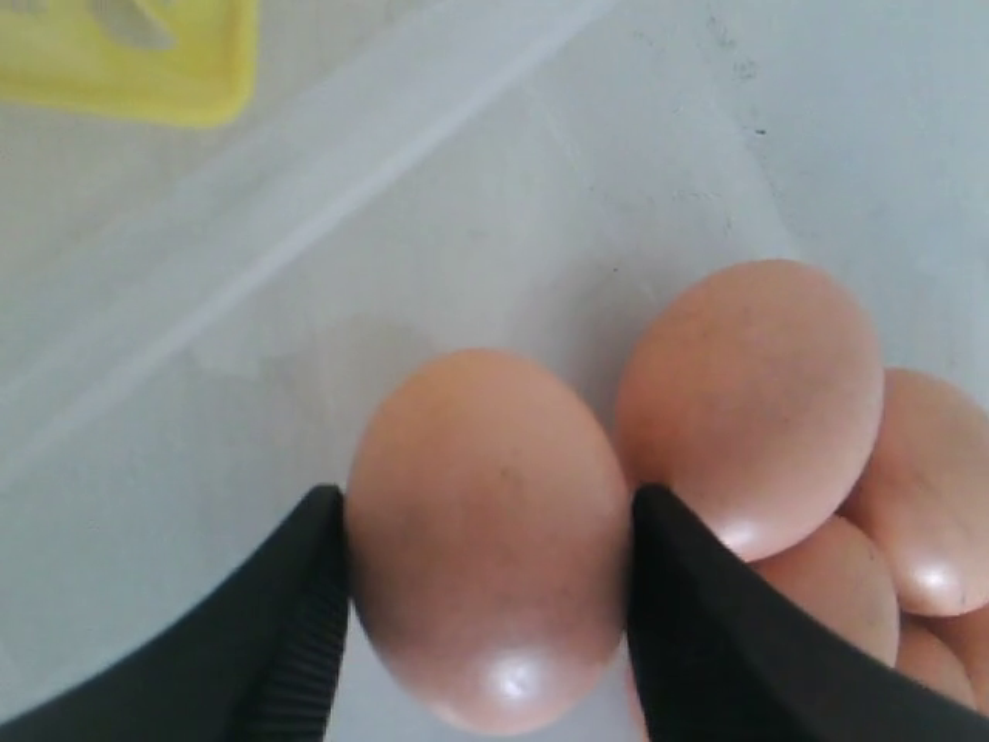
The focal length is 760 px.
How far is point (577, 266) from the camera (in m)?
0.152
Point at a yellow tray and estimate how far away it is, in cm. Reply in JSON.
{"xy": [173, 62], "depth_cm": 12.1}
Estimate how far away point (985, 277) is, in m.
0.216
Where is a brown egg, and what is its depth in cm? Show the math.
Location: (489, 498)
Opposite edges: (350, 542), (629, 542)
Span in the image = 629 - 350 = 279 px
Physical span ~ 3.9 cm
Depth = focal length * physical span / span in the image = 760 * 3.9 / 279 = 10.6 cm
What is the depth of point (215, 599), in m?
0.084
